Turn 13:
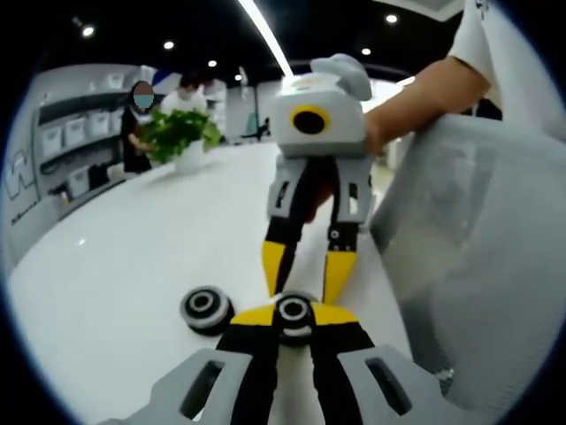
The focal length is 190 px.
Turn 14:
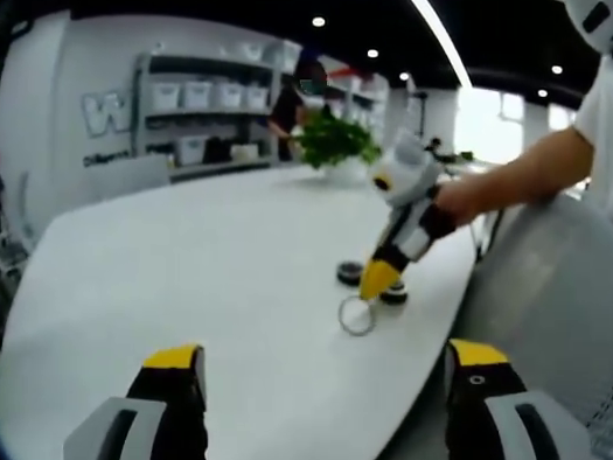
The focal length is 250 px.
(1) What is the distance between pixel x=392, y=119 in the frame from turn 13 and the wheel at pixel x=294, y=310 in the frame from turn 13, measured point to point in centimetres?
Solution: 24
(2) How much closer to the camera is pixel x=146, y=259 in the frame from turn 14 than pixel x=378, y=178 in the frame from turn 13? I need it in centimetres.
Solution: 280
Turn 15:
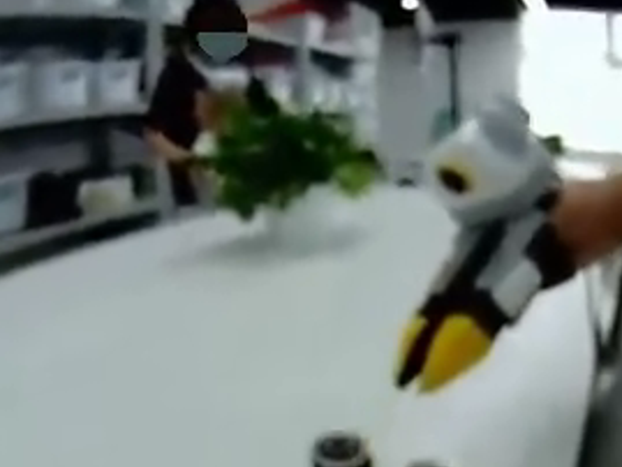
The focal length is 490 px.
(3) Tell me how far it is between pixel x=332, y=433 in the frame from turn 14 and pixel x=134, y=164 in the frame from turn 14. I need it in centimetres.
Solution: 135
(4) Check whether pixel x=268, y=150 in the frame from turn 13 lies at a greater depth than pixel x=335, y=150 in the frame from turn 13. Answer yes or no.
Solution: Yes.
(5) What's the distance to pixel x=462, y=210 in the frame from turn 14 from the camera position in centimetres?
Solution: 27
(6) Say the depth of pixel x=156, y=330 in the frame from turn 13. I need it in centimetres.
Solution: 11
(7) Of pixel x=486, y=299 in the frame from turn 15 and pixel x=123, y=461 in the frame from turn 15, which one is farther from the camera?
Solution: pixel x=123, y=461 in the frame from turn 15
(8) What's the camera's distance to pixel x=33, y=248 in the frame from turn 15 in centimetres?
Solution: 250
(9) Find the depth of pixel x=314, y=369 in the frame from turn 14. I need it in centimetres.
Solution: 21
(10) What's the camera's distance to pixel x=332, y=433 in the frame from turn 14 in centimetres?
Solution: 14
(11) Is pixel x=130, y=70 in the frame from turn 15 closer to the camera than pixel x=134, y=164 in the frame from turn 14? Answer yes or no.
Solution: No.
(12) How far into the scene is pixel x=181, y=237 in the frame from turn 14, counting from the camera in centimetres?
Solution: 48
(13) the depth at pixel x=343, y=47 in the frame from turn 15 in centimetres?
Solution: 432
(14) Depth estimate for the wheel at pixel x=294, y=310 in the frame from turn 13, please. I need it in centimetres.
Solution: 12
